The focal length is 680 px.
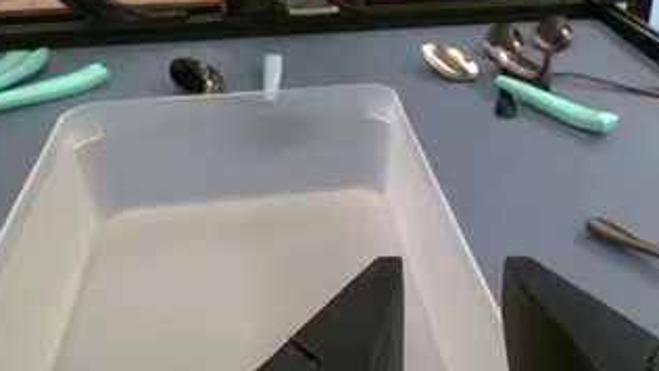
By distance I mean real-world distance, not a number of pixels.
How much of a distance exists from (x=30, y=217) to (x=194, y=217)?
4.28 inches

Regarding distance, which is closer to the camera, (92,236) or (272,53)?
(92,236)

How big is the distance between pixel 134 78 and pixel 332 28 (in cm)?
20.6

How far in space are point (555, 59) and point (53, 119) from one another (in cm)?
42.8

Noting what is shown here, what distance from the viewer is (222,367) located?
0.304 m

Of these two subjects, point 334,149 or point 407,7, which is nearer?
point 334,149

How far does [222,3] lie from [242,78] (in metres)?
0.160

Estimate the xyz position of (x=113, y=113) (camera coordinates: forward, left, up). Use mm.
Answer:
(394, 119, 40)

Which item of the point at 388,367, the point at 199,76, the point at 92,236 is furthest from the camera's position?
the point at 199,76

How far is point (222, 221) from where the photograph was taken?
1.325 feet

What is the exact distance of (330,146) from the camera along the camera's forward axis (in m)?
0.417

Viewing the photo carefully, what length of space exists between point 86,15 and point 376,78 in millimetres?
296

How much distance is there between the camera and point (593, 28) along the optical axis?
0.688m

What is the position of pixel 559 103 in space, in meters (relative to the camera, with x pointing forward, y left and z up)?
(0.499, -0.176, 0.063)

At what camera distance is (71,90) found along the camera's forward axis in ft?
1.860

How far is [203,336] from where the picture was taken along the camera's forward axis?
322 mm

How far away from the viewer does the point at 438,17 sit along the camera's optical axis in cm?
70.5

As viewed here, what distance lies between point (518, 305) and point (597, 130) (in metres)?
0.424

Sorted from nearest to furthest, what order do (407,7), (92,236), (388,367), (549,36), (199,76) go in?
(388,367) < (92,236) < (199,76) < (549,36) < (407,7)

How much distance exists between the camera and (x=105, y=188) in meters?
0.408

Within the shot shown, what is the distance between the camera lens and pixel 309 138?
41.3 centimetres

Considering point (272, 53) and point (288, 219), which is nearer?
point (288, 219)

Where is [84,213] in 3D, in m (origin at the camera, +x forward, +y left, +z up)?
(0.389, 0.133, -0.015)
